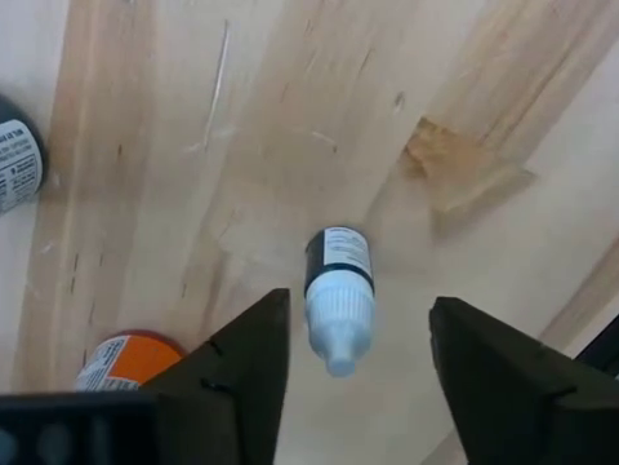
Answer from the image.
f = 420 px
Q: What's the distance to the surface at 134,124 from the camera position? (Unit: cm)
A: 11.4 cm
Q: Range to the surface at 40,248? (Unit: cm)
A: 13.4 cm
Q: The surface at 484,36 and the surface at 257,297: how much farther off is the second one? (Unit: cm)
A: 4.0 cm
Q: From this vantage point, how far off is the surface at 431,202? (Unit: cm)
A: 12.1 cm
Q: camera to the surface at 259,442 distance pls
(Unit: cm)
A: 7.3 cm
Q: How far from the camera would you say the surface at 97,266 is? (Unit: cm)
A: 13.7 cm
Q: How far off is the surface at 40,248 from the surface at 259,442? (Unit: cm)
A: 10.2 cm
